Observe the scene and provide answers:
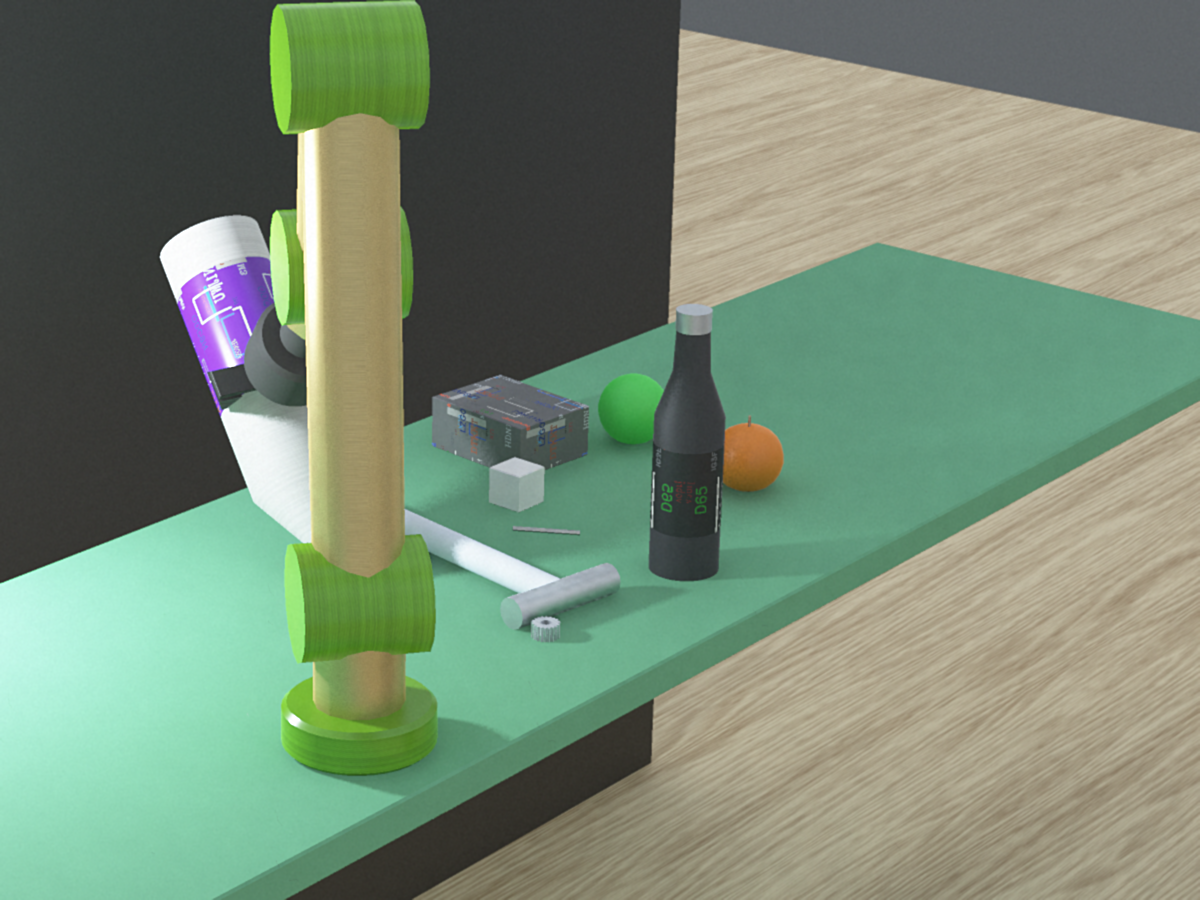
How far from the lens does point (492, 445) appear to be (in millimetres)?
2672

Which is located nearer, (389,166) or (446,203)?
(389,166)

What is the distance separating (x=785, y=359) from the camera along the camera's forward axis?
2991mm

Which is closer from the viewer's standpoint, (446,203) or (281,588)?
(281,588)

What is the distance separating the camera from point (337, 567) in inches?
81.70

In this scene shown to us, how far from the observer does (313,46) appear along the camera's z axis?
1960mm

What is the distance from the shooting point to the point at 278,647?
2.307 metres

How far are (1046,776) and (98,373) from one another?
1.547m

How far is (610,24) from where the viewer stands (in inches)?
133.37

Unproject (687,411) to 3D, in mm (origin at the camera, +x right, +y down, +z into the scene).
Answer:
(72, -32, 2402)

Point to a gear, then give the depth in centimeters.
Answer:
(545, 629), 232.5 centimeters

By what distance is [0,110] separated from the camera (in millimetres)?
2684

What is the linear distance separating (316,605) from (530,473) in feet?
1.788

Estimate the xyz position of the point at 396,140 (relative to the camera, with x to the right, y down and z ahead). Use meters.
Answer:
(-0.141, -0.214, 2.016)

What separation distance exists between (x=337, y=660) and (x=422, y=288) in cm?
118.1

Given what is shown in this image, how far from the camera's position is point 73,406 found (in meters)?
2.851

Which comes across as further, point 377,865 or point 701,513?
point 377,865

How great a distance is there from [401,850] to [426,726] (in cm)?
136.9
